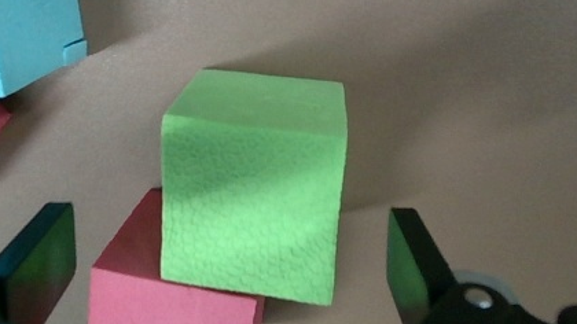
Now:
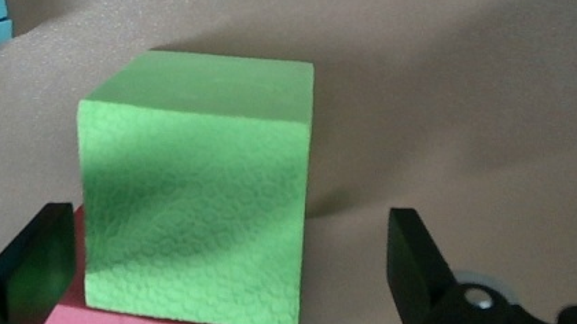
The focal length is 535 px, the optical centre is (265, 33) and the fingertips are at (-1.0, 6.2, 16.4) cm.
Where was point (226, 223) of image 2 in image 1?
[278, 214]
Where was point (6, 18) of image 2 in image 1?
[82, 39]
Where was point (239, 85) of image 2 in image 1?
[285, 102]
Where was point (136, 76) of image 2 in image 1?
[202, 93]
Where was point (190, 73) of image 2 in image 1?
[243, 91]
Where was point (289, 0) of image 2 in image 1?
[324, 28]
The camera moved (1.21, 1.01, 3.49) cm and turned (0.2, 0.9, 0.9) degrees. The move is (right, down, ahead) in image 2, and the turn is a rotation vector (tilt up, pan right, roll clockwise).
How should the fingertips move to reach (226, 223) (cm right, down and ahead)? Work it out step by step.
Match in image 1: (278, 214)
Lens distortion: small
With the camera's turn undone = (278, 214) rotated by (-0.2, -0.9, -0.9) degrees = (272, 216)
Parallax in x = 272 − 226 = 46 px
Pixels from centre = 272 − 265 = 7 px
Depth = (focal length × move right − pixels from centre × move ahead) ÷ parallax = (535 × 1.21 − 7 × 3.49) ÷ 46 = (647.35 − 24.43) ÷ 46 = 622.92 ÷ 46 = 13.5 cm
Right of the camera = (x − centre x) × depth ÷ focal length = (226 − 265) × 13.5 ÷ 535 = -1.0 cm
Down from the camera = (y − centre y) × depth ÷ focal length = (223 − 33) × 13.5 ÷ 535 = 4.8 cm
Offset = (right, down, depth) − fingertips = (-1.0, 4.8, 13.5) − (-1.0, 6.2, 16.4) = (0.0, -1.4, -2.9) cm
Would the fingertips close on that exact spot? maybe
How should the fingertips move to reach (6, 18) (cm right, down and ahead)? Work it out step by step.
Match in image 1: (82, 39)
Lens distortion: small
With the camera's turn undone = (82, 39) rotated by (-0.2, -0.9, -0.9) degrees = (73, 44)
Parallax in x = 73 − 6 = 67 px
Pixels from centre = 73 − 265 = -192 px
Depth = (focal length × move right − pixels from centre × move ahead) ÷ parallax = (535 × 1.21 − (-192) × 3.49) ÷ 67 = (647.35 − (-670.08)) ÷ 67 = 1317.43 ÷ 67 = 19.7 cm
Right of the camera = (x − centre x) × depth ÷ focal length = (6 − 265) × 19.7 ÷ 535 = -9.5 cm
Down from the camera = (y − centre y) × depth ÷ focal length = (18 − 33) × 19.7 ÷ 535 = -0.6 cm
Offset = (right, down, depth) − fingertips = (-9.5, -0.6, 19.7) − (-1.0, 6.2, 16.4) = (-8.5, -6.8, 3.3) cm
Would the fingertips close on that exact spot? no
